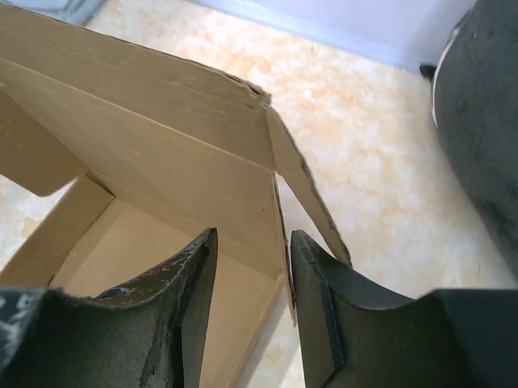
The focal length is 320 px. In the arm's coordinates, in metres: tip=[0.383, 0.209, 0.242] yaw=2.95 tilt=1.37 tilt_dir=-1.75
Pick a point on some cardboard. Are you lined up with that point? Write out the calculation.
Cardboard: pixel (171, 147)
Where the gripper would land if it went straight down: (271, 312)
Error right in the image ~ -0.050 m
Error up in the image ~ 0.066 m
Image right, in the arm's axes = (cos(yaw), sin(yaw)) = (cos(2.95), sin(2.95)) = (-0.982, 0.190)
Image up, in the arm's axes = (-sin(yaw), cos(yaw)) = (-0.190, -0.982)
Move = error right * image right + error up * image up = -0.050 * (-0.982, 0.190) + 0.066 * (-0.190, -0.982) = (0.037, -0.074) m
New position = tip + move = (0.383, 0.209) + (0.037, -0.074) = (0.420, 0.135) m
Length of the move = sqrt(0.037**2 + (-0.074)**2) = 0.083 m
Lined up (within 0.02 m)? 0.083 >= 0.02, so no
